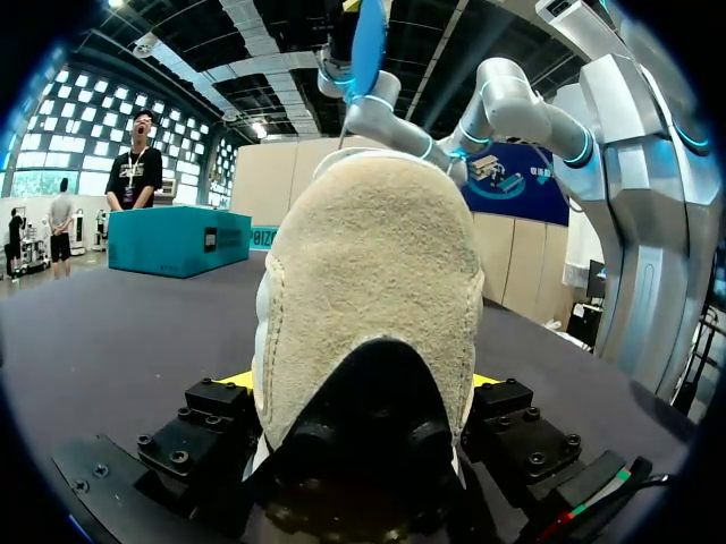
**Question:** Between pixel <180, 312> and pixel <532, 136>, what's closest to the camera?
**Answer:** Pixel <180, 312>.

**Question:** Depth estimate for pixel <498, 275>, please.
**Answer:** Roughly 86.0 inches.

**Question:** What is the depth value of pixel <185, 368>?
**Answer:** Roughly 5.2 inches.

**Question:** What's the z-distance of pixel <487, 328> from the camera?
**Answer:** Roughly 11.7 inches.

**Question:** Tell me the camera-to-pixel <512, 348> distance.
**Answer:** Roughly 9.0 inches.

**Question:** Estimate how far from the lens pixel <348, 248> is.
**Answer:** Roughly 2.4 inches.

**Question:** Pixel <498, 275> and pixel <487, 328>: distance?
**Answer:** Roughly 89.0 inches.

